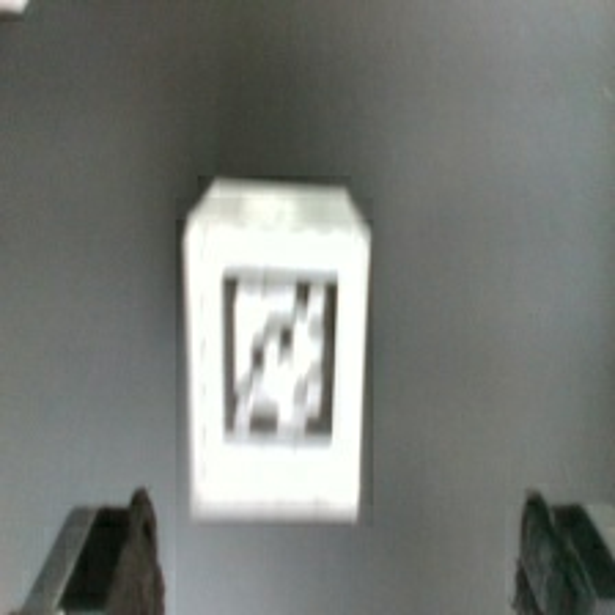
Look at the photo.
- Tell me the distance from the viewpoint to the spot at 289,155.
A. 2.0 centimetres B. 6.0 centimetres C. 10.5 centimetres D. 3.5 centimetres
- C. 10.5 centimetres
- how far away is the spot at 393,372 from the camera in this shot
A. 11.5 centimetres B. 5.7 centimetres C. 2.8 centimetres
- A. 11.5 centimetres
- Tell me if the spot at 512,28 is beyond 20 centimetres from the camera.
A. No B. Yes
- A. No
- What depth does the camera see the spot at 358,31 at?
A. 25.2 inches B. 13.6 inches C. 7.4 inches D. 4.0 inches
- D. 4.0 inches
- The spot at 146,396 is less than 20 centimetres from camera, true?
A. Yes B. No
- A. Yes
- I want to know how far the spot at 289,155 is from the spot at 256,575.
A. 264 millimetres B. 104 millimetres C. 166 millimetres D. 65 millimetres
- D. 65 millimetres
